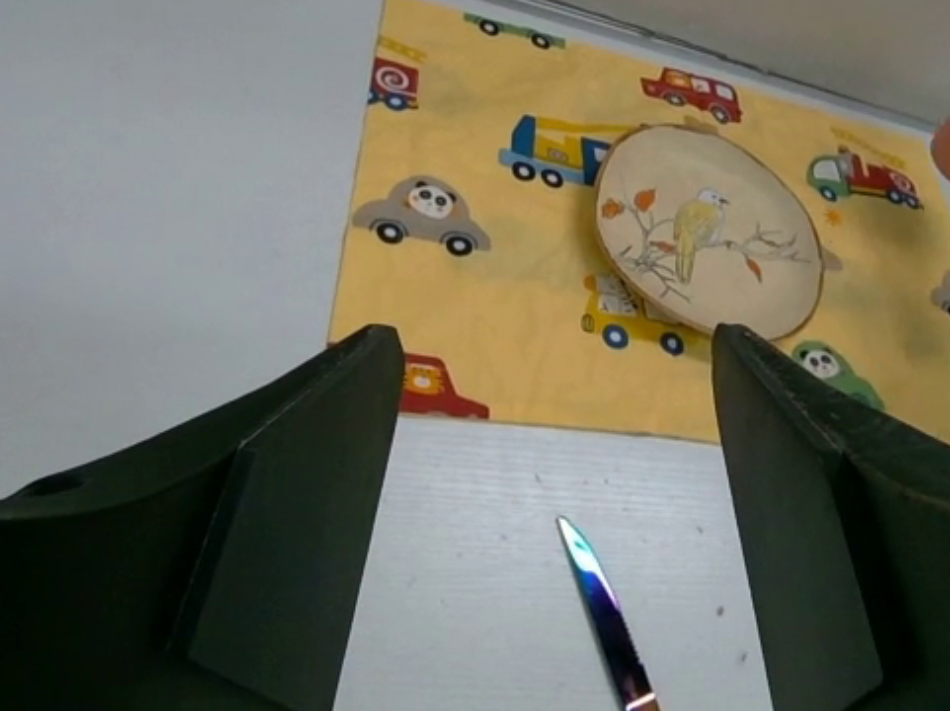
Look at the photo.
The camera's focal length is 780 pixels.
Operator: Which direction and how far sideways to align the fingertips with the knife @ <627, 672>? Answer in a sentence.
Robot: Measured left/right from the fingertips, the knife @ <627, 672> sits 0.029m to the right.
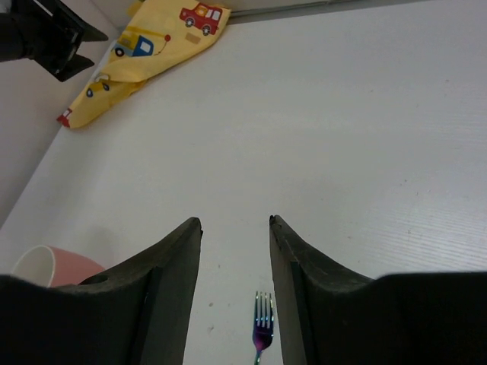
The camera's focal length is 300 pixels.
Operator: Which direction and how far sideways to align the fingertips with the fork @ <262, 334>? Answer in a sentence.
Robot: Measured left/right from the fingertips, the fork @ <262, 334> sits 0.025m to the right.
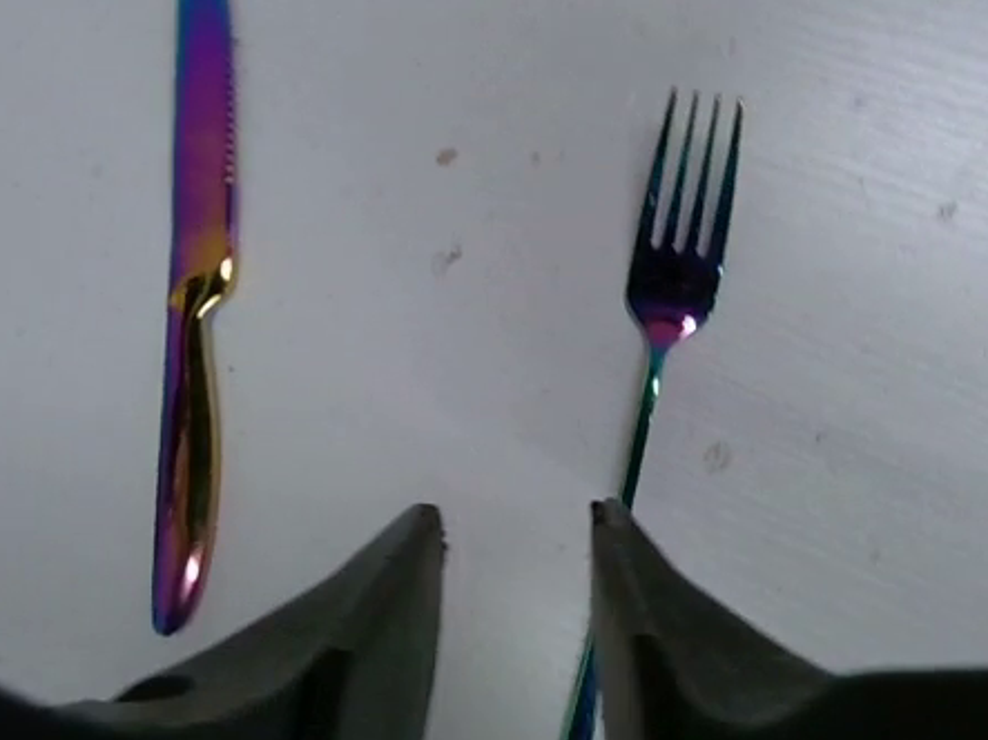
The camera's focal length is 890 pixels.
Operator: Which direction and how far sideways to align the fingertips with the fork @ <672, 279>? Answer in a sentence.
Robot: Measured left/right from the fingertips, the fork @ <672, 279> sits 0.038m to the right.
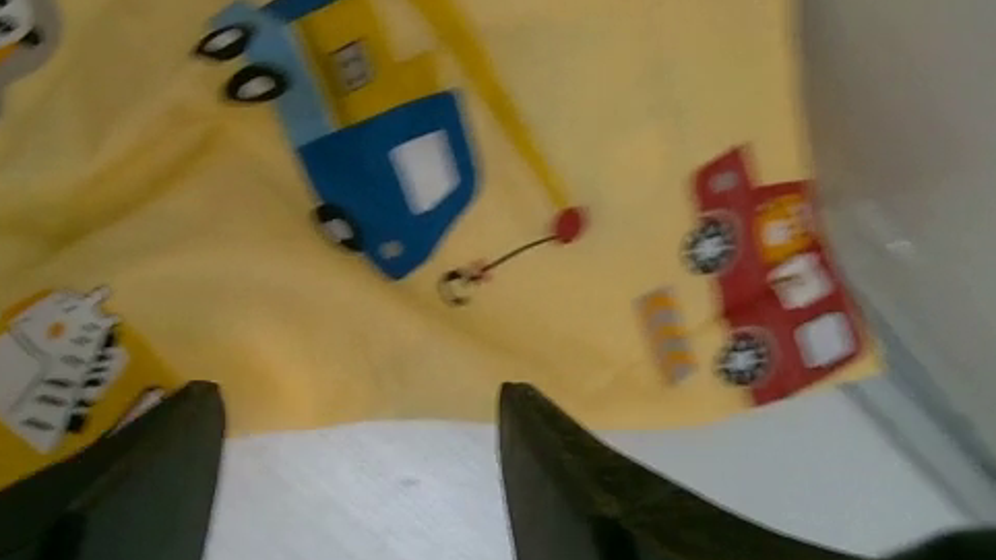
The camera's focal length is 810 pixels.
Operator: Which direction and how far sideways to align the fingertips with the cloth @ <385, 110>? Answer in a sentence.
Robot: Measured left/right from the fingertips, the cloth @ <385, 110> sits 0.005m to the right.
